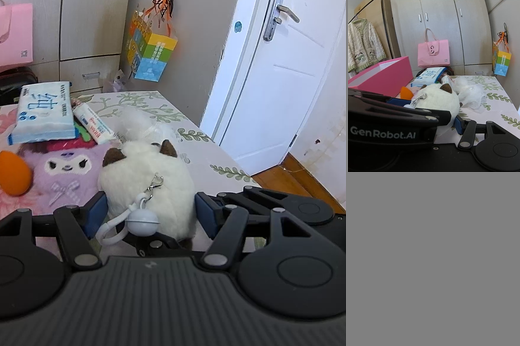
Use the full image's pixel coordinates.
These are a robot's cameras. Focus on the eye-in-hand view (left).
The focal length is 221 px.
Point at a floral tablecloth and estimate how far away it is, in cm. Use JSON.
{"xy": [206, 151], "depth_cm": 33.2}
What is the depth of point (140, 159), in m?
0.149
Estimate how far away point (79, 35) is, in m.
0.934
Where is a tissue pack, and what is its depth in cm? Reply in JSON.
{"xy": [46, 113], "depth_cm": 24.4}
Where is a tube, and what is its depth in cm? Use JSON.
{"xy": [95, 125], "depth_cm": 26.2}
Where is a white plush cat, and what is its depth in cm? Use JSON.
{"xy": [146, 175], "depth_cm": 14.1}
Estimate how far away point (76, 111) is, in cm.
28.2
